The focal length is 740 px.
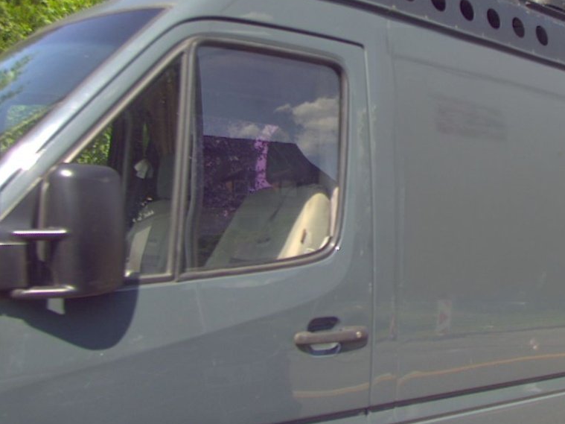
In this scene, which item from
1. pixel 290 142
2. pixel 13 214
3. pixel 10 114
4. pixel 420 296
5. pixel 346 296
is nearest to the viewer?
pixel 13 214

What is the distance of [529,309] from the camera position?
8.62 ft

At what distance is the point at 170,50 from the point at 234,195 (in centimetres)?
44

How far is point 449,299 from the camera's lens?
2351mm

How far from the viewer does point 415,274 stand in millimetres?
2287

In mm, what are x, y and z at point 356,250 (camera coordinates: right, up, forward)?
(222, -108, 2171)

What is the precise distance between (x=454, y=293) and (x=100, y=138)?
1245mm

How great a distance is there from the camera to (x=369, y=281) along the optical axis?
2.18 meters

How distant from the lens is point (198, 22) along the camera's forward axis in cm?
193

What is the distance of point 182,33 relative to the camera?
1.89 metres

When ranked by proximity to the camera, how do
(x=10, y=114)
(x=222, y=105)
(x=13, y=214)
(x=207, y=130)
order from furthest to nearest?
(x=10, y=114)
(x=207, y=130)
(x=222, y=105)
(x=13, y=214)

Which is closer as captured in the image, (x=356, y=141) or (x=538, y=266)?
(x=356, y=141)

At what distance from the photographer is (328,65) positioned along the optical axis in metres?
2.24

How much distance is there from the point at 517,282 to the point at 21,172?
1.70 metres

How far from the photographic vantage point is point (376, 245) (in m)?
2.17

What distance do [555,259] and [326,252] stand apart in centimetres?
114

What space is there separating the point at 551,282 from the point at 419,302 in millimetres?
720

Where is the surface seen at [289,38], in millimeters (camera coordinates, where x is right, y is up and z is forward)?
(24, 453, 2058)

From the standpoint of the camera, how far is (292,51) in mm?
2067

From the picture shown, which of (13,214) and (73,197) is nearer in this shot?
(13,214)

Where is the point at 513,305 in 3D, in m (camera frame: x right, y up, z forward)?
(0.83, -0.32, 2.58)

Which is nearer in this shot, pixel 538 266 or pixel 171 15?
pixel 171 15

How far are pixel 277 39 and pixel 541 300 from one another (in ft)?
4.73
